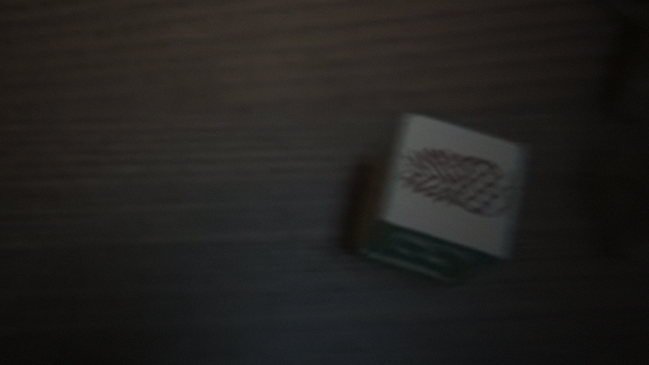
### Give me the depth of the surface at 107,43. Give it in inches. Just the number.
7.6

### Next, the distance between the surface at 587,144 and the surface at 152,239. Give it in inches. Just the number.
5.2

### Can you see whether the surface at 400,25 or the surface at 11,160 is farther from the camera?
surface at 400,25

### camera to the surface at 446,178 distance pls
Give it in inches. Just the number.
6.5

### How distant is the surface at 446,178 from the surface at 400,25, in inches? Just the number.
2.8

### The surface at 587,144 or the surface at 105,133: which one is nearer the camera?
surface at 105,133

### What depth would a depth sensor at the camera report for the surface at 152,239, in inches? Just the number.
6.9

